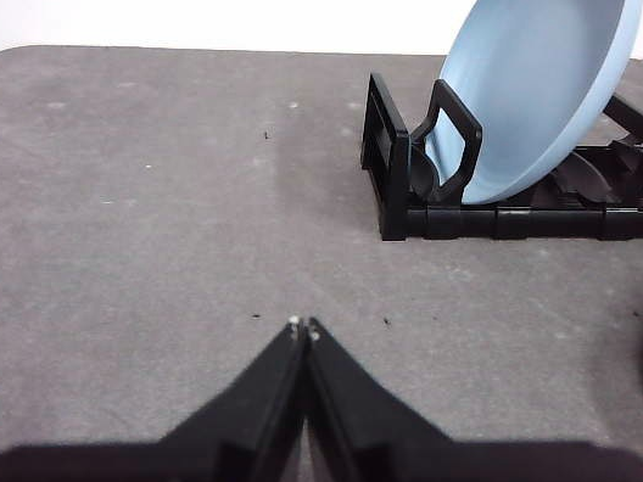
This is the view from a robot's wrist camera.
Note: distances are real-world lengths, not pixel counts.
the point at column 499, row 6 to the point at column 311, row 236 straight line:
23.1cm
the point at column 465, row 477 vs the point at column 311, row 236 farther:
the point at column 311, row 236
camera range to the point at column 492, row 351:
29.7cm
